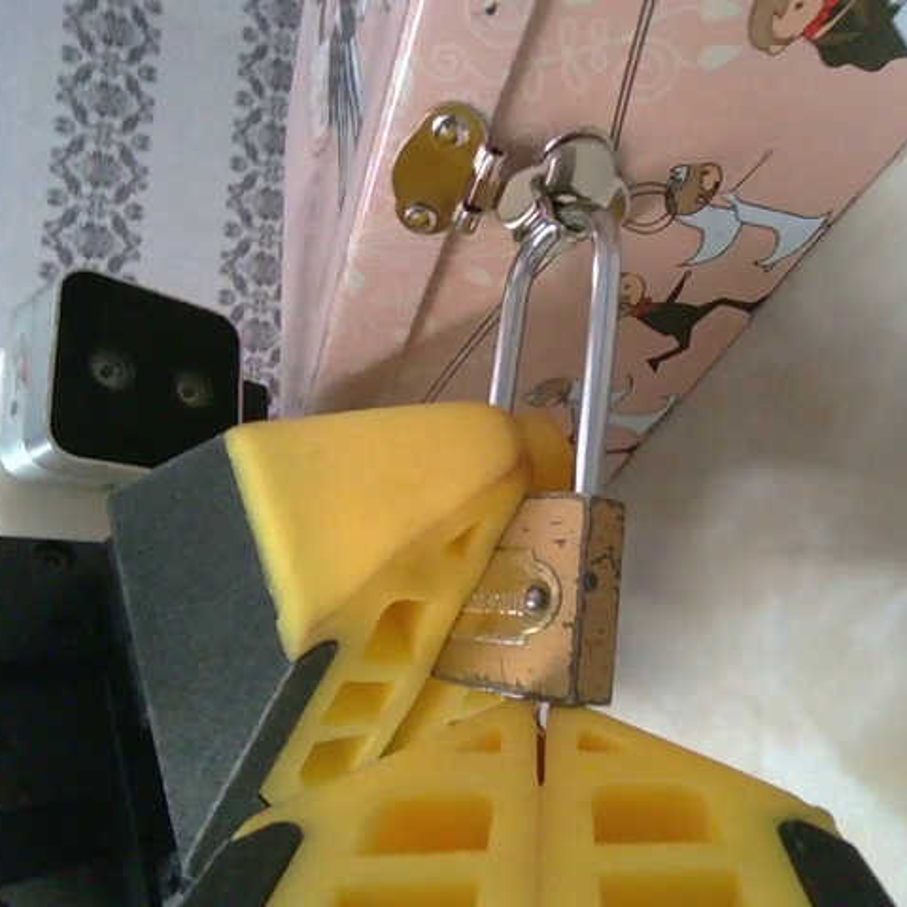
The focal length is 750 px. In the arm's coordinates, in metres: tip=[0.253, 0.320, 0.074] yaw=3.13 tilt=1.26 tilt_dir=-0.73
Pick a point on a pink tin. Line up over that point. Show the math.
Pink tin: pixel (494, 114)
Where the gripper would land: (904, 715)
Offset right in the picture ≈ 0.003 m
Offset up in the picture ≈ 0.086 m
Picture right, in the arm's axes = (cos(yaw), sin(yaw)) = (cos(3.13), sin(3.13)) = (-1.000, 0.012)
Picture up, in the arm's axes = (-sin(yaw), cos(yaw)) = (-0.012, -1.000)
Move = offset right × picture right + offset up × picture up = 0.003 × (-1.000, 0.012) + 0.086 × (-0.012, -1.000) = (-0.004, -0.086) m
New position = tip + move = (0.253, 0.320) + (-0.004, -0.086) = (0.249, 0.234) m
Distance to move = √((-0.004)² + (-0.086)²) = 0.086 m
Lined up to begin with (within 0.02 m)? 0.086 ≥ 0.02, so no
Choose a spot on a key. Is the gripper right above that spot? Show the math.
Key: pixel (541, 715)
Where the gripper would land: (904, 715)
Offset right in the picture ≈ 0.007 m, after correcting for the viewing angle (in raw pixels, the point is left of the landing spot)
Offset up in the picture ≈ 0.004 m
Picture right, in the arm's axes = (cos(yaw), sin(yaw)) = (cos(3.13), sin(3.13)) = (-1.000, 0.012)
Picture up, in the arm's axes = (-sin(yaw), cos(yaw)) = (-0.012, -1.000)
Move = offset right × picture right + offset up × picture up = 0.007 × (-1.000, 0.012) + 0.004 × (-0.012, -1.000) = (-0.007, -0.004) m
New position = tip + move = (0.253, 0.320) + (-0.007, -0.004) = (0.246, 0.316) m
Distance to move = √((-0.007)² + (-0.004)²) = 0.008 m
Lined up (within 0.02 m)? 0.008 < 0.02, so yes
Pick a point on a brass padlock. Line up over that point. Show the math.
Brass padlock: pixel (541, 596)
Where the gripper would land: (904, 715)
Offset right in the picture ≈ 0.003 m
Offset up in the picture ≈ 0.018 m
Picture right, in the arm's axes = (cos(yaw), sin(yaw)) = (cos(3.13), sin(3.13)) = (-1.000, 0.012)
Picture up, in the arm's axes = (-sin(yaw), cos(yaw)) = (-0.012, -1.000)
Move = offset right × picture right + offset up × picture up = 0.003 × (-1.000, 0.012) + 0.018 × (-0.012, -1.000) = (-0.003, -0.018) m
New position = tip + move = (0.253, 0.320) + (-0.003, -0.018) = (0.250, 0.302) m
Distance to move = √((-0.003)² + (-0.018)²) = 0.018 m
Lined up to begin with (within 0.02 m)? 0.018 < 0.02, so yes
